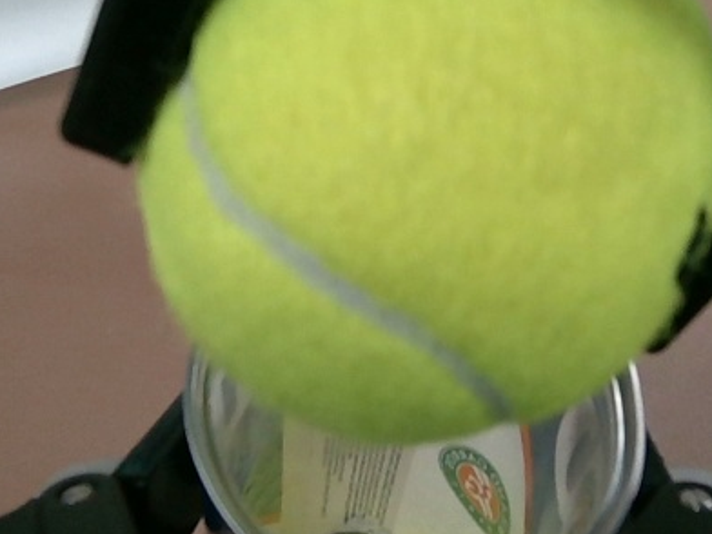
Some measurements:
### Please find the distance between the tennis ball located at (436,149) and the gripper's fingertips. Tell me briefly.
The separation between the fingertips and the tennis ball located at (436,149) measures 108 mm.

